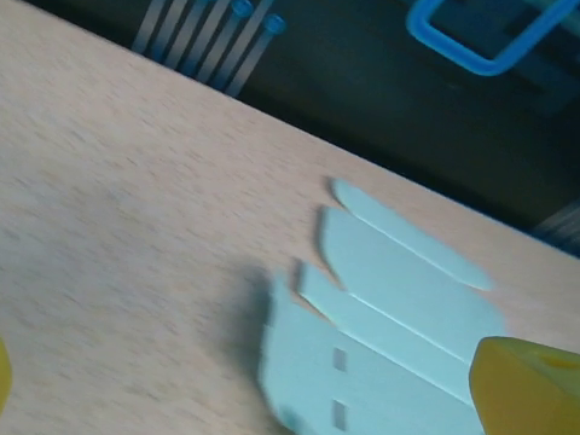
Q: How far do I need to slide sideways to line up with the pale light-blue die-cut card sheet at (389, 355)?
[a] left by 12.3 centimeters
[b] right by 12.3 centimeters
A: b
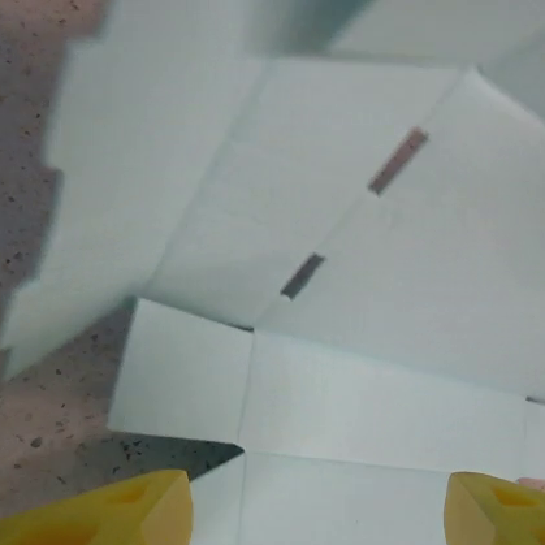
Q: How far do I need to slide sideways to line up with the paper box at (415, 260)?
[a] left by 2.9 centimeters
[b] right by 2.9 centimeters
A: b
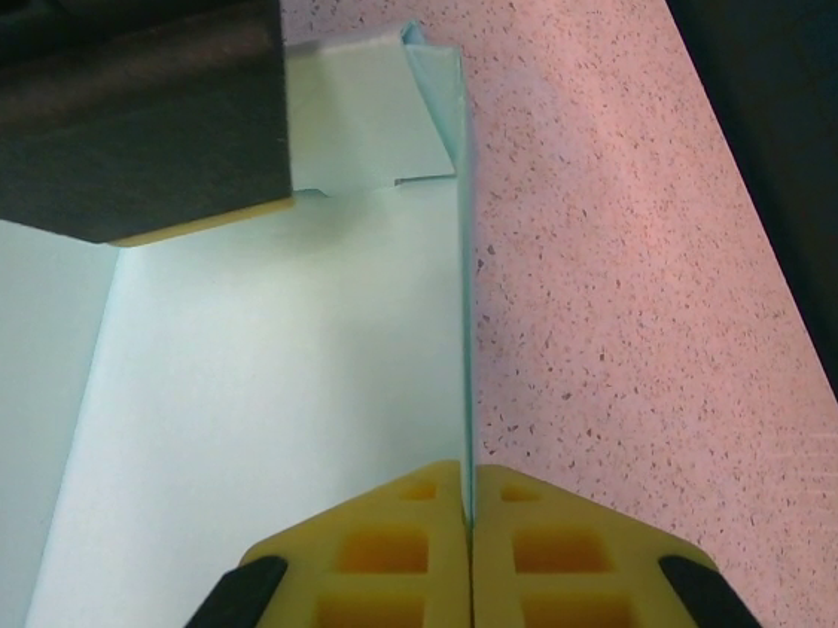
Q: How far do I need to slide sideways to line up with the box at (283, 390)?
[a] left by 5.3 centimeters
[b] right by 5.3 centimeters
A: a
